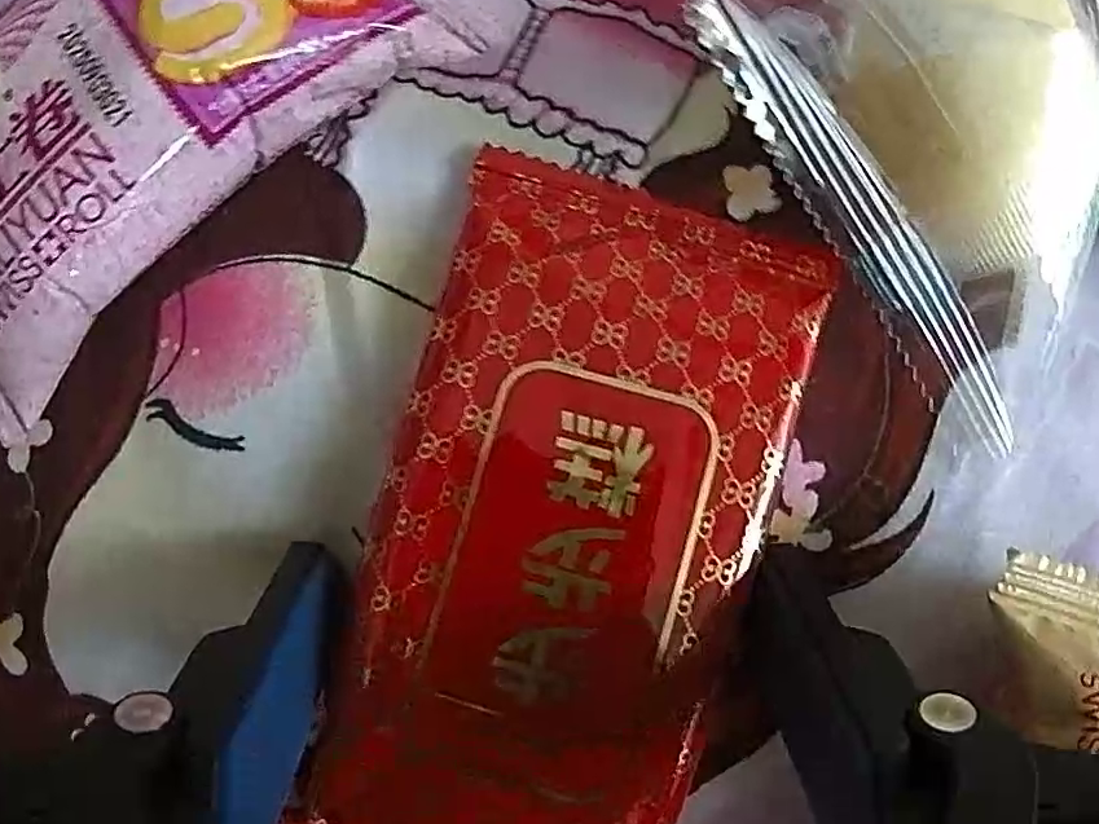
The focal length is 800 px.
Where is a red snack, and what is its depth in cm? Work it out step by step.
Pixel: (615, 361)
Opposite edges: (380, 494), (738, 598)
Apparent size = √((738 - 380)² + (598 - 494)²) = 373 px
Real size ≈ 5.3 cm
Depth = focal length · real size / apparent size = 800 · 5.3 / 373 = 11.4 cm
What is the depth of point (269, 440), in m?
0.12
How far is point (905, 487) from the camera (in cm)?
11.8
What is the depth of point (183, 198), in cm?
11.0
